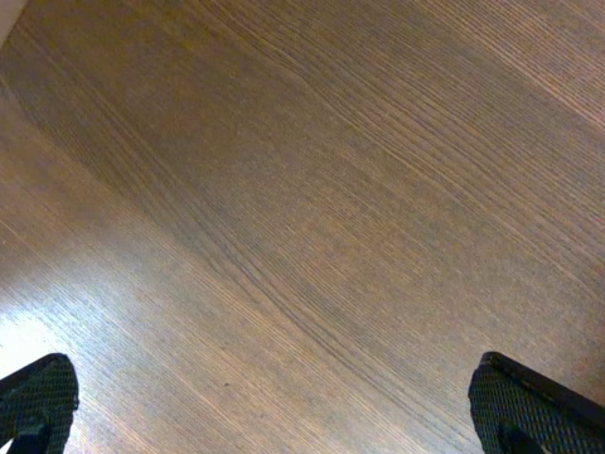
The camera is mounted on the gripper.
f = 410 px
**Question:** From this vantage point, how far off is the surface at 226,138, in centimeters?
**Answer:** 35.8

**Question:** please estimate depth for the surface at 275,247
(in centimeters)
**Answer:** 35.5

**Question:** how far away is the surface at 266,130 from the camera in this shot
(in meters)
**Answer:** 0.353

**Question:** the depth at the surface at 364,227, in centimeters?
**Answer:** 34.4

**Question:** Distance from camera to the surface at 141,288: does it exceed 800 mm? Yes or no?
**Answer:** no

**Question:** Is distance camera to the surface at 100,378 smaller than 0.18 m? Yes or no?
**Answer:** no

